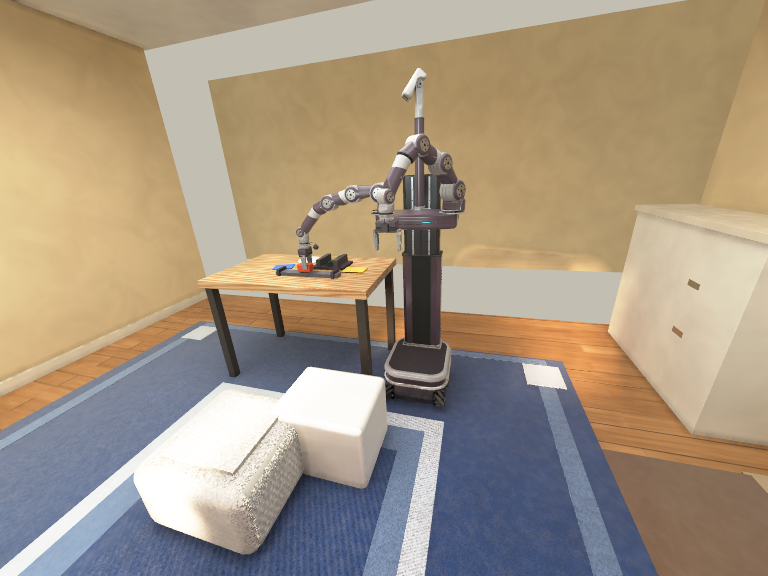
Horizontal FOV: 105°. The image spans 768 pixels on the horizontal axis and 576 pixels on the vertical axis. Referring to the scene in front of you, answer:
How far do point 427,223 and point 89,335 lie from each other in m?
3.242

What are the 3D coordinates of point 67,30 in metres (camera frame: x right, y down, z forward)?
(-2.613, -2.126, 2.452)

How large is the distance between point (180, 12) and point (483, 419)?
12.513 feet

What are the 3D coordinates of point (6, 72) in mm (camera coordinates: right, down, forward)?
(-2733, -1560, 2150)

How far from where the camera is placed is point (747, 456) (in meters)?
1.482

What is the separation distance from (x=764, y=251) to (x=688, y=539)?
4.018 ft

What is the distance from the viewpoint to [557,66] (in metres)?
3.464

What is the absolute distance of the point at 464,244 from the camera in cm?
448.4

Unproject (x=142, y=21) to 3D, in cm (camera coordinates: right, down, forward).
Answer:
(-204.8, -226.0, 251.9)

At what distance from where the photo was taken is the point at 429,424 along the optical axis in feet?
5.661

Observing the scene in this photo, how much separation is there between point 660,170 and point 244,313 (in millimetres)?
5162

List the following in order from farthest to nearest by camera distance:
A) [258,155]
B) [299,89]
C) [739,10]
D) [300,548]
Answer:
[258,155] > [299,89] > [739,10] > [300,548]

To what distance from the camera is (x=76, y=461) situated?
1.610 m

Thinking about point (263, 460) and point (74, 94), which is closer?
point (263, 460)

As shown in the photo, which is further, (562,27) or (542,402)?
(562,27)

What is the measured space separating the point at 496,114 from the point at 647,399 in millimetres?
3502

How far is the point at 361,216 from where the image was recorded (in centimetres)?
477.7

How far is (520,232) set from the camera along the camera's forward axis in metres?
4.209

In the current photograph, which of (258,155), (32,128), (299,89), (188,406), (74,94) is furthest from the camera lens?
(258,155)

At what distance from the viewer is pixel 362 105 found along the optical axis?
4190mm

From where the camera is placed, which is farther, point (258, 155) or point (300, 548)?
point (258, 155)

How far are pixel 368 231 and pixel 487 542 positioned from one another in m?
4.189

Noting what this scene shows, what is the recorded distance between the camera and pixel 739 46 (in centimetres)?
302.1
